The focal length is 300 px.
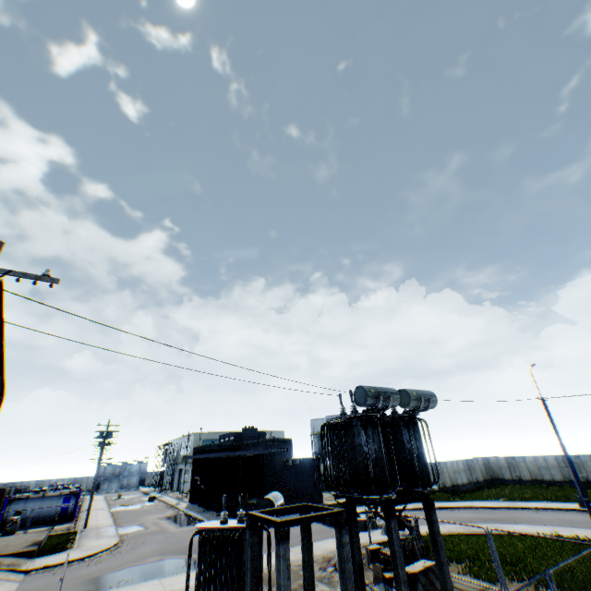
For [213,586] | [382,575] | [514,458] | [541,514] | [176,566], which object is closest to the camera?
[213,586]

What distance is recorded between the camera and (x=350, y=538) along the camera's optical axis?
11.6 meters

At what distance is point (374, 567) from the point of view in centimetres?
1337

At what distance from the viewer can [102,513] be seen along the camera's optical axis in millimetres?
37219

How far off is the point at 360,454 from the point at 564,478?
141ft

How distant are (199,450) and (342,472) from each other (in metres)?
38.6

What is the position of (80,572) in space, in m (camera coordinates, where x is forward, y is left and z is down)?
(17.55, 12.75, 16.48)

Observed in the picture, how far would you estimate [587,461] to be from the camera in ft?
115

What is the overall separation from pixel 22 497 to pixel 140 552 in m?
23.8

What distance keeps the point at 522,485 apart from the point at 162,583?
4341cm

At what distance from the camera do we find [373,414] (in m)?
11.8

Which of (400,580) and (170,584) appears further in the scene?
(170,584)

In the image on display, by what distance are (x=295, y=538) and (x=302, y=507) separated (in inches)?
575

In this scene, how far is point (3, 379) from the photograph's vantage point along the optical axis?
1018 inches

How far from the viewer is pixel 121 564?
18.6 metres

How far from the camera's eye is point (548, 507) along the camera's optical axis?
84.9ft

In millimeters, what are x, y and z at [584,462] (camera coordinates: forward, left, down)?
(35156, -34332, 19830)

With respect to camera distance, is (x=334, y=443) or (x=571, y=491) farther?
(x=571, y=491)

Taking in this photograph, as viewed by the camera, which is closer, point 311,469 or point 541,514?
point 541,514

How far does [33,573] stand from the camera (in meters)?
17.9

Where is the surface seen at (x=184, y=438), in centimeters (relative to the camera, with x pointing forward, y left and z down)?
(6206, 2337, 2996)

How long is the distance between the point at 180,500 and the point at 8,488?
22483mm

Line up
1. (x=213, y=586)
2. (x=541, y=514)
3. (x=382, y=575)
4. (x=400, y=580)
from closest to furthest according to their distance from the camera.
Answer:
(x=400, y=580), (x=213, y=586), (x=382, y=575), (x=541, y=514)
